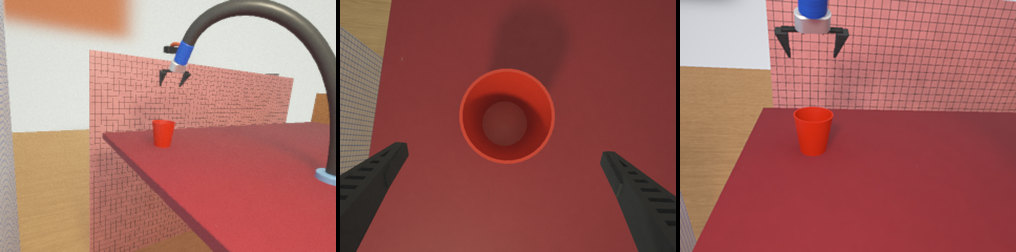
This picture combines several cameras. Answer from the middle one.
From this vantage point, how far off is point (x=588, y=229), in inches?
Roughly 13.4 inches.
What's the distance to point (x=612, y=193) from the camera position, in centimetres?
34.5 centimetres, roughly.
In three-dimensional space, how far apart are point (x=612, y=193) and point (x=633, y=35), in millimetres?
Best guess: 219 millimetres.
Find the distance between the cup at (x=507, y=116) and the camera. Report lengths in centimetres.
Close to 34.3 centimetres.
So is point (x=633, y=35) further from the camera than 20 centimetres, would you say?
Yes.
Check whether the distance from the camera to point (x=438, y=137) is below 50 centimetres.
Yes.
